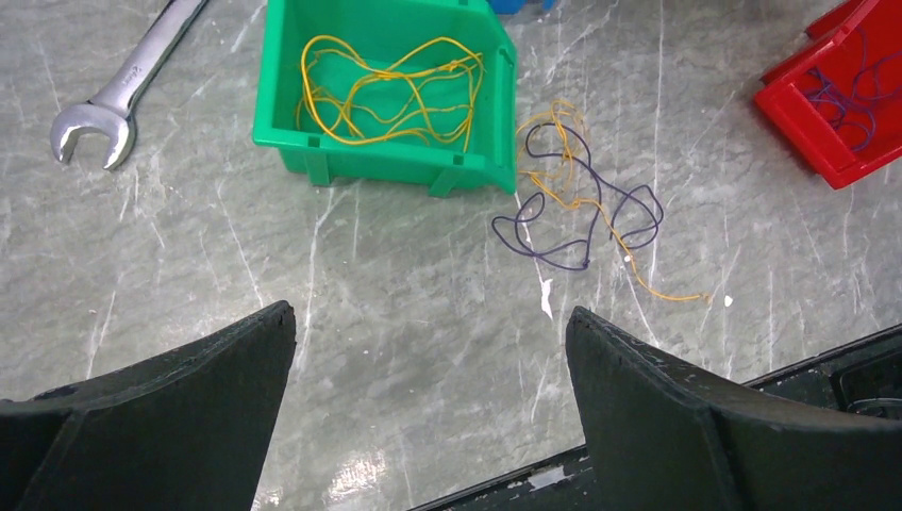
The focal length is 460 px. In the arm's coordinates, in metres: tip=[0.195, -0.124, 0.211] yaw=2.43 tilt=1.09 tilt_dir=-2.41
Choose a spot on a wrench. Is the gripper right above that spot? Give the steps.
Wrench: pixel (98, 116)
Where the gripper would land: (377, 329)
Offset right in the picture ≈ -0.199 m
Offset up in the picture ≈ 0.142 m
Picture right, in the arm's axes = (cos(yaw), sin(yaw)) = (cos(2.43), sin(2.43)) = (-0.757, 0.653)
Picture up, in the arm's axes = (-sin(yaw), cos(yaw)) = (-0.653, -0.757)
Move = offset right * picture right + offset up * picture up = -0.199 * (-0.757, 0.653) + 0.142 * (-0.653, -0.757) = (0.058, -0.237) m
New position = tip + move = (0.195, -0.124) + (0.058, -0.237) = (0.253, -0.361) m
Length of the move = sqrt(0.058^2 + (-0.237)^2) = 0.244 m
Lined up (within 0.02 m)? 0.244 >= 0.02, so no
